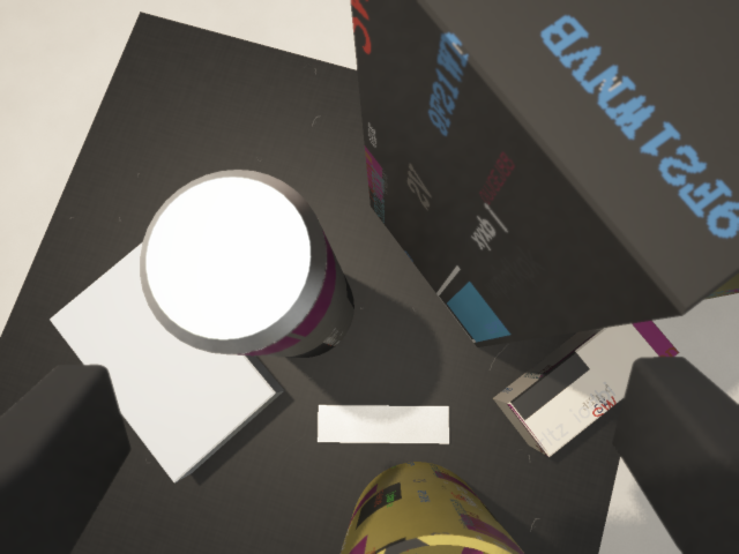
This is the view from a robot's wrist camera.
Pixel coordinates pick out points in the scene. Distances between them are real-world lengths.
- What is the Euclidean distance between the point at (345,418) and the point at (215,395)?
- 66 millimeters
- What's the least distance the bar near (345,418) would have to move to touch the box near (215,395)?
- 20 millimeters
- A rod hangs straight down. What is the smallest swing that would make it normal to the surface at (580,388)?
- 0°
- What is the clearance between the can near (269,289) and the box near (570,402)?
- 82 millimeters
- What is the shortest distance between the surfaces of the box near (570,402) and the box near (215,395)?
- 108 millimeters
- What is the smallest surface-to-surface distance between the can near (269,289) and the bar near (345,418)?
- 25 millimeters
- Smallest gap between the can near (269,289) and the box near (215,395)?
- 10 millimeters
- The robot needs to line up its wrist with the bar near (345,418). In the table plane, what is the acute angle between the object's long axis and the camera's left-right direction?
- 0°
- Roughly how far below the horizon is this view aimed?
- 80°
